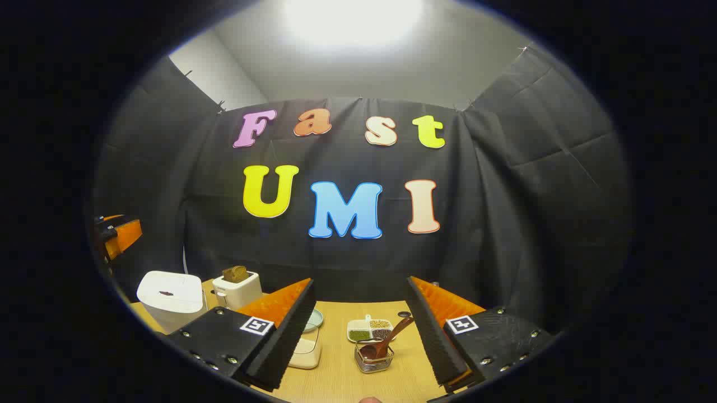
Measured from the camera, the surface at (329, 314) is 60.7 cm away.
The range from the camera to the surface at (487, 188) is 78.4 cm.
The vector from the surface at (329, 314) to the surface at (510, 182) has a length of 107.4 cm.
The depth of the surface at (510, 182) is 64.9 cm.
Relative to the camera, the surface at (498, 190) sits at a depth of 72.8 cm.
The estimated depth of the surface at (255, 205) from the camera is 83.5 cm.
